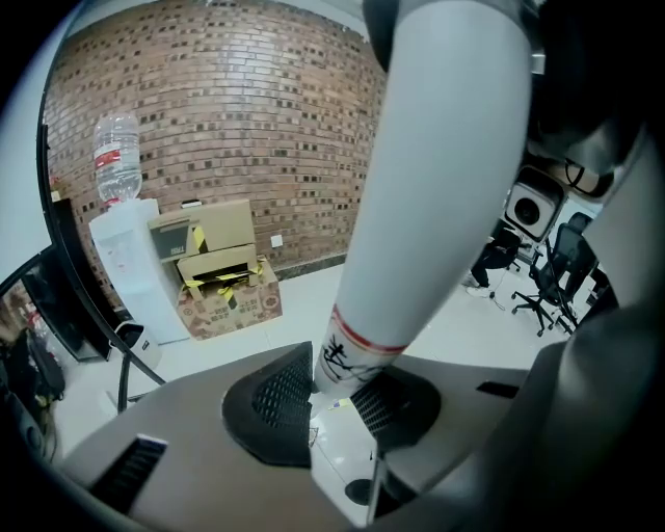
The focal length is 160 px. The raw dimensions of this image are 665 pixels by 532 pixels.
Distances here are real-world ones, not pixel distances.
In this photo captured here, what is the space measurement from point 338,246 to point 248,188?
0.992 metres

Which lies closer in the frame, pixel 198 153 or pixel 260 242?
pixel 198 153

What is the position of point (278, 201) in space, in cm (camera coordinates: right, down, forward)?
(-35.3, -42.8, 110.5)

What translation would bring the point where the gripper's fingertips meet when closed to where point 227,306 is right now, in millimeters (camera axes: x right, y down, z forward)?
(-570, 217, 673)

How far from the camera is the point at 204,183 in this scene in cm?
78.0

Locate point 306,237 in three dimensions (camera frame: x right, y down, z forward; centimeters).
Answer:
(-18.1, -18.6, 136.5)

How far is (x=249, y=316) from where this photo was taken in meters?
0.893

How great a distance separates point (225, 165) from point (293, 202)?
0.544 metres

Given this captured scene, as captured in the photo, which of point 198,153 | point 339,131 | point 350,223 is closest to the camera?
point 198,153

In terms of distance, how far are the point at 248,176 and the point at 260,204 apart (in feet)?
0.687

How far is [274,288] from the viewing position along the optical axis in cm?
91.2

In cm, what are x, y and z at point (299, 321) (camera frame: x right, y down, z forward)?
(-17.9, 42.2, 99.7)

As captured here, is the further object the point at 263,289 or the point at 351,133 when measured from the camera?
the point at 351,133

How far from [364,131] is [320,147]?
1.662 feet

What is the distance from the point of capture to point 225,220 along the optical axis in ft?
2.242

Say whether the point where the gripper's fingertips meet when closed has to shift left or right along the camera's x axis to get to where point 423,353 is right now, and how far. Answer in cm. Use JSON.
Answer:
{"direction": "right", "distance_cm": 57.7}

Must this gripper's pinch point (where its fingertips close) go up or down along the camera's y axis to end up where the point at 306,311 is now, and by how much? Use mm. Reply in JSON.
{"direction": "down", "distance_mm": 326}

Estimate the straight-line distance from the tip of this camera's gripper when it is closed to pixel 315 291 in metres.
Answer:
1.200

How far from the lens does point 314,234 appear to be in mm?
1398

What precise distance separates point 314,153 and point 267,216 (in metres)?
0.607

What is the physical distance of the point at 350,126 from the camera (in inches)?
43.59

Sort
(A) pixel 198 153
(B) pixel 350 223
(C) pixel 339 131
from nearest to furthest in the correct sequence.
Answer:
(A) pixel 198 153
(C) pixel 339 131
(B) pixel 350 223

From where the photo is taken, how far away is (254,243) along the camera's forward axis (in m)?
0.807

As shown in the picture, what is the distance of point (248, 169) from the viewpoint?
898 millimetres

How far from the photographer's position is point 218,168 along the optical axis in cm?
79.2

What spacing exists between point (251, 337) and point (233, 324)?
141mm

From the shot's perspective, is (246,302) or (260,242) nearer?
(246,302)
